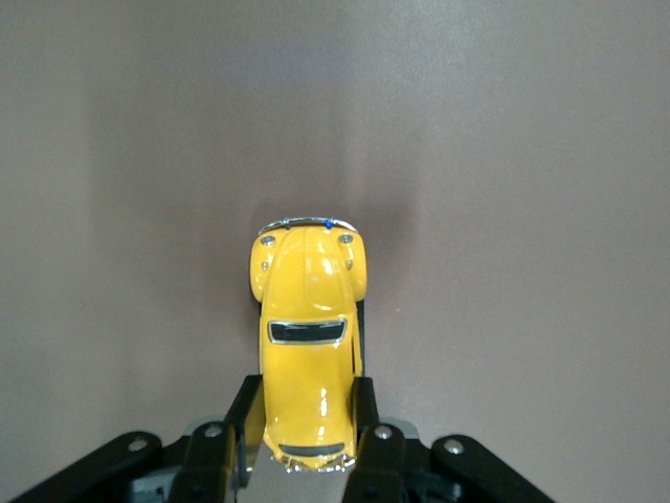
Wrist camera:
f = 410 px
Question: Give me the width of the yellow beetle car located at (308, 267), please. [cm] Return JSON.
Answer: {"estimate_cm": 3.7}

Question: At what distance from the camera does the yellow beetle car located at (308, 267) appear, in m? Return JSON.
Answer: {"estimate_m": 0.142}

